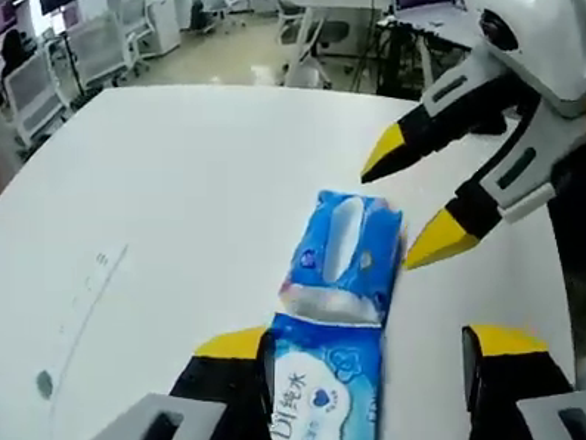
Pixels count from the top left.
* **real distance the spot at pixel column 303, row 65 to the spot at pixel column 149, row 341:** 214 centimeters
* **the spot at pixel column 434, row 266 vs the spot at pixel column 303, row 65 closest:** the spot at pixel column 434, row 266
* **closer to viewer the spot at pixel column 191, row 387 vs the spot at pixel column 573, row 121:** the spot at pixel column 191, row 387
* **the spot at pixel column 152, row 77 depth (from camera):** 292 centimeters
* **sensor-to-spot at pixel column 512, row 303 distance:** 27 centimeters
